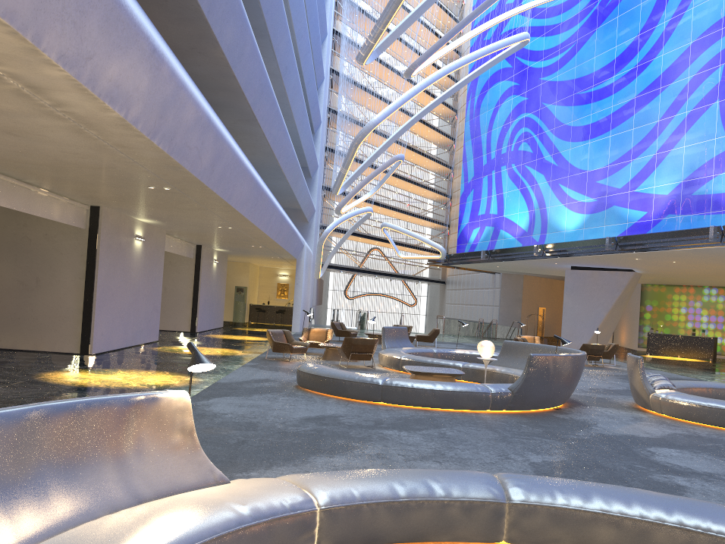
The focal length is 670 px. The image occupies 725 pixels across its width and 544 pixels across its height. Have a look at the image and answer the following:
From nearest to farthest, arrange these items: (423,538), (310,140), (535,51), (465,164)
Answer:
(423,538) → (310,140) → (535,51) → (465,164)

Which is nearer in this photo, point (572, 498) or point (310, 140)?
point (572, 498)

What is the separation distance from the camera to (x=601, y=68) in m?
29.6

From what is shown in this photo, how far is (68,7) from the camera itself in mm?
5443

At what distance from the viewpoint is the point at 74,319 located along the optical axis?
15465 mm

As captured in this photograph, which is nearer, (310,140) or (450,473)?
(450,473)

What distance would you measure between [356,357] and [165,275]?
12552 millimetres

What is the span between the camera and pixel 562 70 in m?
32.5

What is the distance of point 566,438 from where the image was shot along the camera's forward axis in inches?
349

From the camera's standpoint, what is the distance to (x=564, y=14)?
32.7 meters

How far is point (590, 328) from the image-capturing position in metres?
32.4

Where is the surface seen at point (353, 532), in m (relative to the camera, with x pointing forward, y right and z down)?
(4.27, -0.06, 1.68)

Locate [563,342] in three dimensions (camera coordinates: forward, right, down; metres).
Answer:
(11.66, 3.49, 1.23)

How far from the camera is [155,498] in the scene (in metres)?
3.95

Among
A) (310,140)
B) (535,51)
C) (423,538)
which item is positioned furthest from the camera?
(535,51)

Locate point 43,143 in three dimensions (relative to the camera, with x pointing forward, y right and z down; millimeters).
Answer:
(9005, -4233, -1698)

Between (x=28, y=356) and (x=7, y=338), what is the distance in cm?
141

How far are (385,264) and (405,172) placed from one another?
778 cm

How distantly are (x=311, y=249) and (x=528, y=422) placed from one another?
2968 centimetres

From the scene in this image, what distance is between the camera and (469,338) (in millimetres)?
37132

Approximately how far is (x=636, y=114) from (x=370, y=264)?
25.5 metres

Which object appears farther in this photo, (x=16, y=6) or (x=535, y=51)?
(x=535, y=51)

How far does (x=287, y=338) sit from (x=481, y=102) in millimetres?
26890
